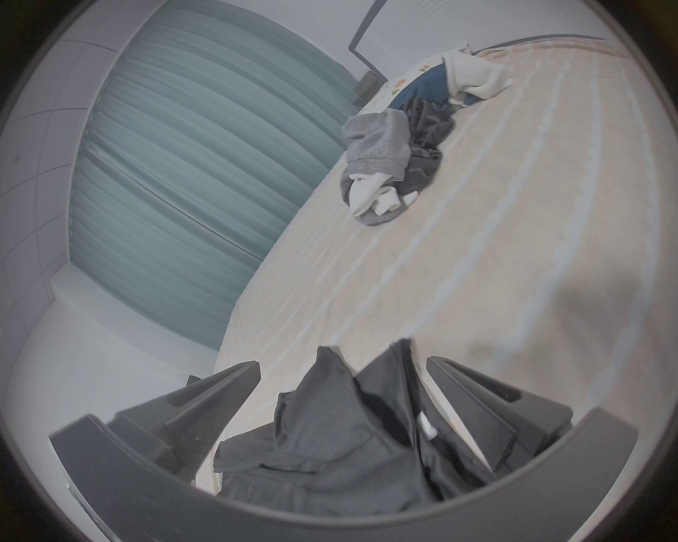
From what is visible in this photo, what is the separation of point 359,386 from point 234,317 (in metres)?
1.278

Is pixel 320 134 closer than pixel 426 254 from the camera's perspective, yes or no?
No

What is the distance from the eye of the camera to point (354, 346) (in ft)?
0.705

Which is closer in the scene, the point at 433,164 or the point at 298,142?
the point at 433,164

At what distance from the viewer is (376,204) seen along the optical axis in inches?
11.26

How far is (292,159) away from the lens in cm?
124.5

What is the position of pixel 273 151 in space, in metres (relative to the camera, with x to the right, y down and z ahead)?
(-0.494, -0.900, 1.185)

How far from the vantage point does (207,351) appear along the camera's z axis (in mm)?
1983

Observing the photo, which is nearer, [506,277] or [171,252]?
[506,277]

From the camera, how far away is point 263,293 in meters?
0.734

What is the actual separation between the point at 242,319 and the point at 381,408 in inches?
35.92

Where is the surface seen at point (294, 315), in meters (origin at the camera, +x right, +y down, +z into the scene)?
(-0.098, 0.096, 0.391)

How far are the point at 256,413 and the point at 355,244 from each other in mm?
407

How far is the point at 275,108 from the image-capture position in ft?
3.329

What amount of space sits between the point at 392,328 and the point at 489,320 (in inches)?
3.80

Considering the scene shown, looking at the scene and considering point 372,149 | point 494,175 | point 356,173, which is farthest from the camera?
point 356,173

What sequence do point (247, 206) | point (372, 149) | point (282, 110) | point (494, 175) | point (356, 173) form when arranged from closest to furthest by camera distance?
point (494, 175), point (372, 149), point (356, 173), point (282, 110), point (247, 206)

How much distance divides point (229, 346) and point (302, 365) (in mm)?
814

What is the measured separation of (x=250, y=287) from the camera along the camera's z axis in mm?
1138

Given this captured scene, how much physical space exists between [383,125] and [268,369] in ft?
1.721

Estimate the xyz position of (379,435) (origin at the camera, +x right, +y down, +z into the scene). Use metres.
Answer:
(0.032, 0.131, 0.114)

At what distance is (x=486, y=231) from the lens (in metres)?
0.149

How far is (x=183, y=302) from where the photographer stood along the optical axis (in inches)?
64.46
